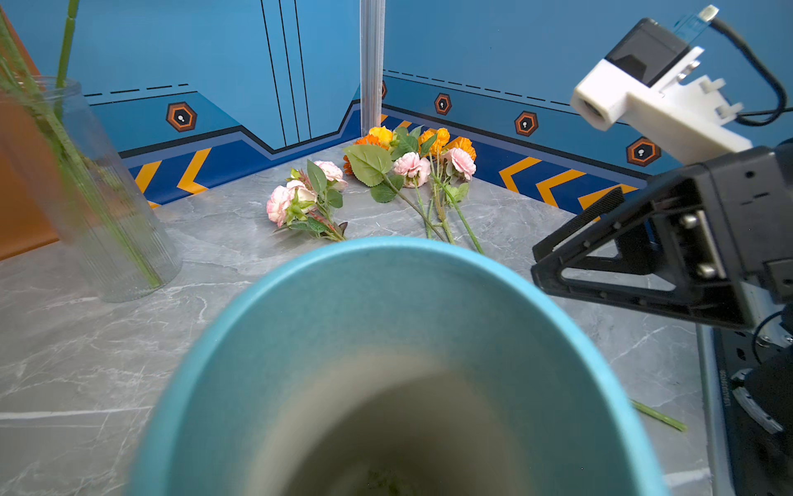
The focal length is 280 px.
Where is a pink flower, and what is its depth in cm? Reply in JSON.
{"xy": [411, 166], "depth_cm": 53.6}
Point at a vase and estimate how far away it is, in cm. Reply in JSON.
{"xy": [64, 135], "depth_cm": 24.3}
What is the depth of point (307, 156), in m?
0.651
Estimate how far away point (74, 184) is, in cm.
26.2
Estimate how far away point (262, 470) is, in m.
0.066
